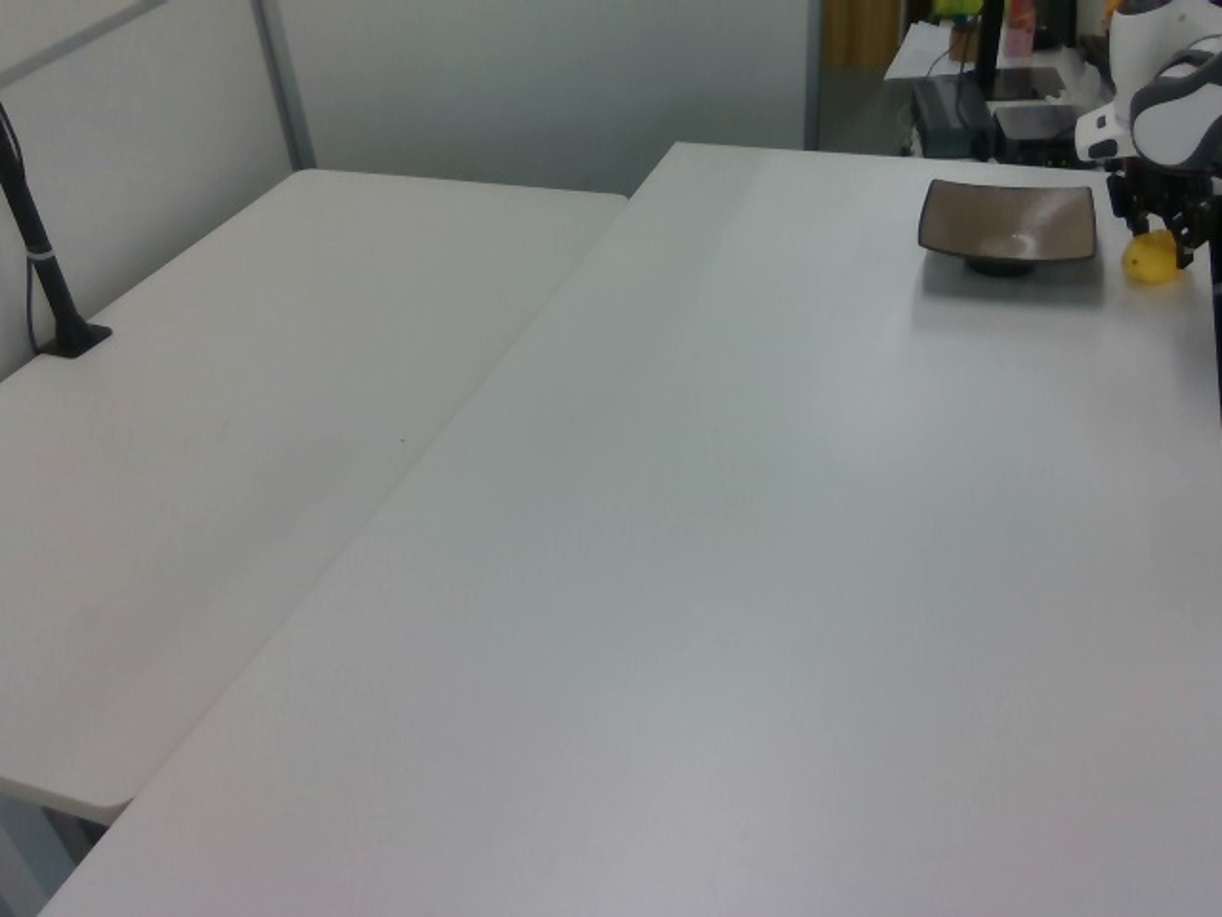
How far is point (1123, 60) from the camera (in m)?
1.249
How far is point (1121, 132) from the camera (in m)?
1.310
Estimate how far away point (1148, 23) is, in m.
1.206
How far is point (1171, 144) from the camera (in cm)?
116.8
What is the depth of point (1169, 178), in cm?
133.9
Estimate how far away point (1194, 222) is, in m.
1.360
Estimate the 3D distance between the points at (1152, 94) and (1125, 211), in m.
0.309
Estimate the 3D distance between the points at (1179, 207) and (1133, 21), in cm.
25.3
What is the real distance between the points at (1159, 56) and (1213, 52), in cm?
6.5
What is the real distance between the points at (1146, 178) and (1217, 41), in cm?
19.6
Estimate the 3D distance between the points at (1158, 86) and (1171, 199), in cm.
23.9
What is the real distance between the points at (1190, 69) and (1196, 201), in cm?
23.5
